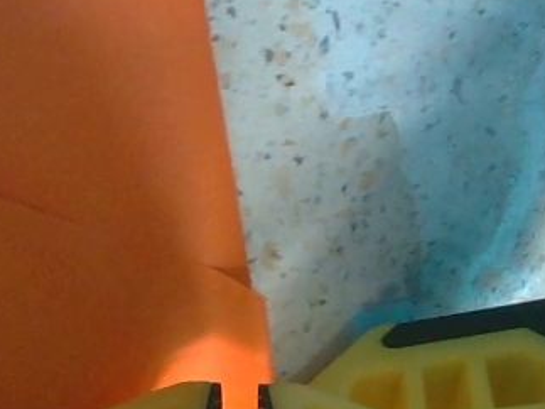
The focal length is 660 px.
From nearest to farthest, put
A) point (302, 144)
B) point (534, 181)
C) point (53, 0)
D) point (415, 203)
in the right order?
point (53, 0)
point (302, 144)
point (415, 203)
point (534, 181)

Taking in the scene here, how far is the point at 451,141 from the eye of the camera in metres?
0.135

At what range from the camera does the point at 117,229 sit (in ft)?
0.274

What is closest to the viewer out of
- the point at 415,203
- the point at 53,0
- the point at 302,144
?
the point at 53,0

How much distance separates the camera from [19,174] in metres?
0.072

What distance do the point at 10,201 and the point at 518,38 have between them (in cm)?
10.9

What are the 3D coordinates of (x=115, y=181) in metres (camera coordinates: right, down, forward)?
(-0.020, -0.003, 0.081)

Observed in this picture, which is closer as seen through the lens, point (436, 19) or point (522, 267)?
point (436, 19)

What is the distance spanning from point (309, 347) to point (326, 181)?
1.36 inches

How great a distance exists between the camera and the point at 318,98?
0.102 meters

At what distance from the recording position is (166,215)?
0.089m

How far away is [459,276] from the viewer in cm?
16.0

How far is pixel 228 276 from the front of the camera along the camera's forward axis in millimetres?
102

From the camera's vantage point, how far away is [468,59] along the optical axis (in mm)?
128

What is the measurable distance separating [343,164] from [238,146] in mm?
25

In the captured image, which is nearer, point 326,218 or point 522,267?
point 326,218

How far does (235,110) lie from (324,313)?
5.1cm

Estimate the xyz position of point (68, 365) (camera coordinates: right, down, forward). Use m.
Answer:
(-0.026, 0.021, 0.084)

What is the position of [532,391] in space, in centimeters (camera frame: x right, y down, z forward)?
(4.5, 3.2, 11.8)

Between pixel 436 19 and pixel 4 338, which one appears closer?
pixel 4 338

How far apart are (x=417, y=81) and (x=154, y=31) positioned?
0.058m

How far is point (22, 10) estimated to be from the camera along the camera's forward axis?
6.5cm

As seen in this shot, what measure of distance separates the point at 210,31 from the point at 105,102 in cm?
1.7
